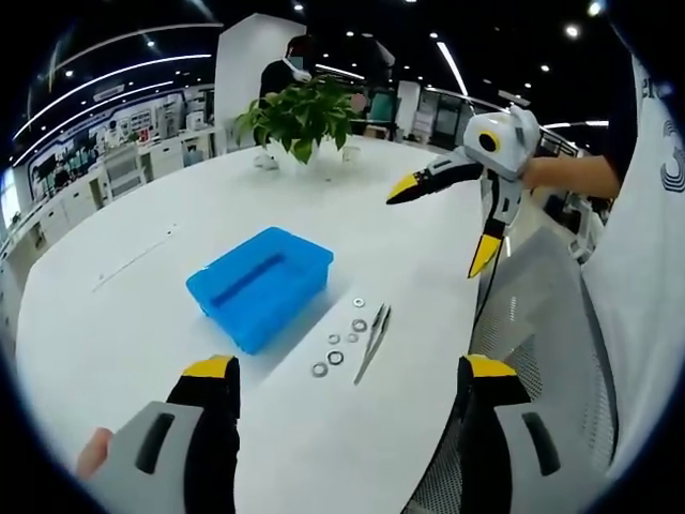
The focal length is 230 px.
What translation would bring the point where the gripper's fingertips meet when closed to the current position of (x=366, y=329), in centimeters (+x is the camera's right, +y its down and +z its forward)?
(2.1, 3.1, 16.2)

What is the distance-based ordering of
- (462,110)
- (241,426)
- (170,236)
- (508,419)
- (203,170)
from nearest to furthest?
(508,419)
(241,426)
(170,236)
(203,170)
(462,110)

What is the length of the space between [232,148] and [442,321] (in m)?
2.81

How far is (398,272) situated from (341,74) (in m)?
6.07

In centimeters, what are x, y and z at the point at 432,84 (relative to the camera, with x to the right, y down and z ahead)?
(230.7, -471.8, 443.9)

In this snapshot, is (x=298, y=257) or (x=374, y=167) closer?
(x=298, y=257)

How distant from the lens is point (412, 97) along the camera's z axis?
4.96 meters

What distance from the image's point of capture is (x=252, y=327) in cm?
20.4

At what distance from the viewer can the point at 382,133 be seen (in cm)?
265.1

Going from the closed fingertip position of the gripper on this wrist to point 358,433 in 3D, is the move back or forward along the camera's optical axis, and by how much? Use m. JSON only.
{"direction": "forward", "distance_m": 0.057}

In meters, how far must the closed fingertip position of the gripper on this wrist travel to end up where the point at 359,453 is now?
0.13

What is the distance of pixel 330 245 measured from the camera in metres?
0.41

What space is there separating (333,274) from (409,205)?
36.6 cm

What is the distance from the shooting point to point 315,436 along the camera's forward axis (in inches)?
6.54

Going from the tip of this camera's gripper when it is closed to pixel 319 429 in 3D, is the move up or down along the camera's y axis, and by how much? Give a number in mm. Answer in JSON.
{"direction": "down", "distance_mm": 107}

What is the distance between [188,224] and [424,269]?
0.52 metres

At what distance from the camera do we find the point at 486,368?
0.269ft

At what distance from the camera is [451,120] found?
492.1 cm

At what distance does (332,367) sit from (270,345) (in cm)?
7.7

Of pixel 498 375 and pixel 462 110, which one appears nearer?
pixel 498 375

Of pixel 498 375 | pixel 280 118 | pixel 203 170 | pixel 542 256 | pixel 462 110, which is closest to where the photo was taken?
pixel 498 375

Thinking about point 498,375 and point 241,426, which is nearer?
point 498,375

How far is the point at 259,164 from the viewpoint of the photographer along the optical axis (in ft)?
2.53

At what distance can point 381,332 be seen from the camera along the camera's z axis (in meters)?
0.28

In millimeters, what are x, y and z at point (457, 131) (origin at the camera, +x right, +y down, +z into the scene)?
(3047, -3535, 5011)

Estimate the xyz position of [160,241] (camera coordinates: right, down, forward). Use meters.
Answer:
(-0.407, -0.038, 0.367)

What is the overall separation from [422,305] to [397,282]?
5.8cm
